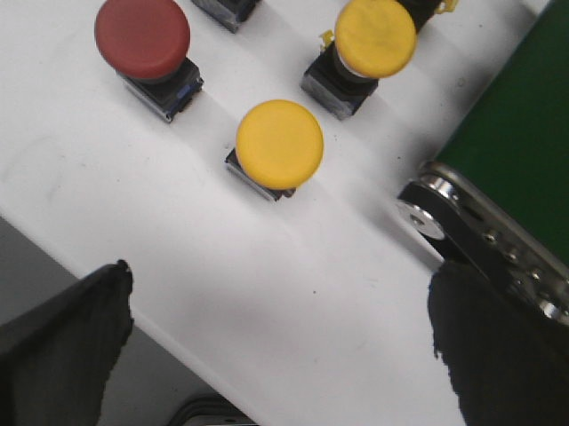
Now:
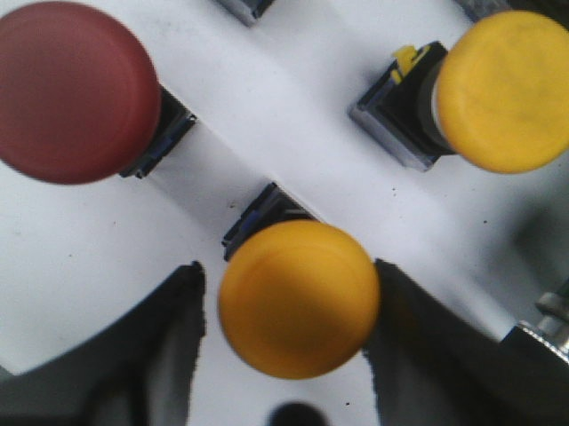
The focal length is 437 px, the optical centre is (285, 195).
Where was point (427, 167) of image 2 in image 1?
[352, 112]
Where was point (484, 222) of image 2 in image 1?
[398, 158]
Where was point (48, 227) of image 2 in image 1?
[104, 161]
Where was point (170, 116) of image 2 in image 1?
[188, 69]
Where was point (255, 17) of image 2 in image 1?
[238, 22]
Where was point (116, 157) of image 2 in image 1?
[166, 62]
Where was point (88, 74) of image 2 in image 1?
[153, 21]
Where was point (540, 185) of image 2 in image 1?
[434, 131]
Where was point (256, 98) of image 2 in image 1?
[240, 77]
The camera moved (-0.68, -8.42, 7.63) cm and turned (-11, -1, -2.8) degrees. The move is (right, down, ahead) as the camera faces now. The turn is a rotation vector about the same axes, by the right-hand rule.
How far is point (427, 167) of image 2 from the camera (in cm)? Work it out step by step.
Match in image 1: (352, 112)
Lens distortion: small
With the camera's turn undone = (352, 112) rotated by (11, 1, 2.8) degrees = (370, 24)
Shift in y = 24 - 167 = -143 px
Pixels from centre = 24 - 195 = -171 px
Depth = (focal length * move down - pixels from centre * move ahead) / shift = (437 * (-8.42) - (-171) * 7.63) / (-143) = (-3679.54 - (-1304.73)) / (-143) = -2374.81 / (-143) = 16.6 cm
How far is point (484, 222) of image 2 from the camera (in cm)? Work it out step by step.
Match in image 1: (398, 158)
Lens distortion: small
With the camera's turn undone = (398, 158) rotated by (11, 1, 2.8) degrees = (414, 77)
Shift in y = 77 - 222 = -145 px
Pixels from centre = 77 - 195 = -118 px
Depth = (focal length * move down - pixels from centre * move ahead) / shift = (437 * (-8.42) - (-118) * 7.63) / (-145) = (-3679.54 - (-900.34)) / (-145) = -2779.2 / (-145) = 19.2 cm
